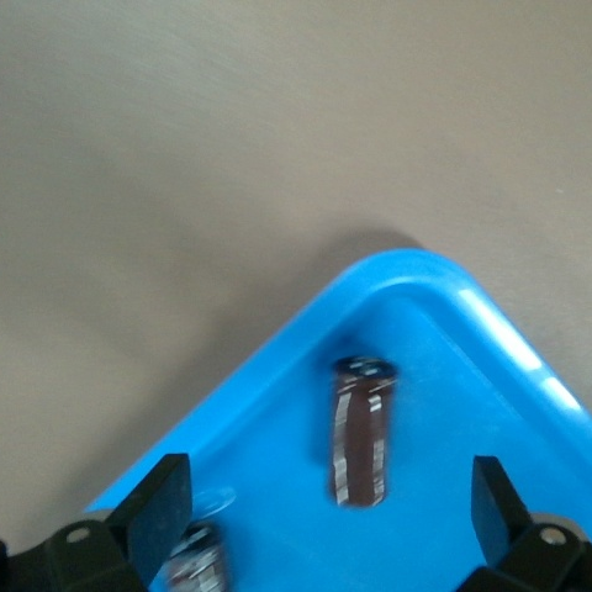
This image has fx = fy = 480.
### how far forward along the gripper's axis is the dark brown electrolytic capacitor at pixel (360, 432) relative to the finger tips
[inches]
Still 1.2 in.

